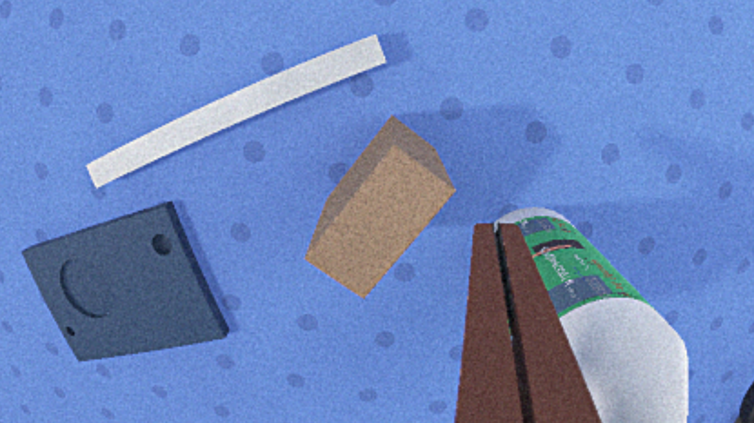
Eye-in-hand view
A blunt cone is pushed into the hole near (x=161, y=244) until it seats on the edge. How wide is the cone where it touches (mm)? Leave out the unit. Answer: 14
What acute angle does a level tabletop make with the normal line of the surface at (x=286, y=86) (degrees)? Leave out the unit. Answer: 90
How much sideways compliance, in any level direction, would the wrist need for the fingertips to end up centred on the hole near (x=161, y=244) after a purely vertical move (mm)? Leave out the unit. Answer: 174
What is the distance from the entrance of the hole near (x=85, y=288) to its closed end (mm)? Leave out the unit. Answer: 4
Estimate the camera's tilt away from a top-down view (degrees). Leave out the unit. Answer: 19
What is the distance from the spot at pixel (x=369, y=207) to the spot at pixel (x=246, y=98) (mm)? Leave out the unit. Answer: 97
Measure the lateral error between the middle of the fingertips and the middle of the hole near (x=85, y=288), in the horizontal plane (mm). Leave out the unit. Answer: 249
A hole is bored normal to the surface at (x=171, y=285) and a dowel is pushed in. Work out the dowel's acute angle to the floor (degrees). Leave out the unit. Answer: 90
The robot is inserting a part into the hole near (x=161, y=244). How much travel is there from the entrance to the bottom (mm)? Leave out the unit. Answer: 6
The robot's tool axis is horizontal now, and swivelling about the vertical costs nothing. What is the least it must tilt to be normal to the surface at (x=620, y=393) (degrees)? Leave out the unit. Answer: 30
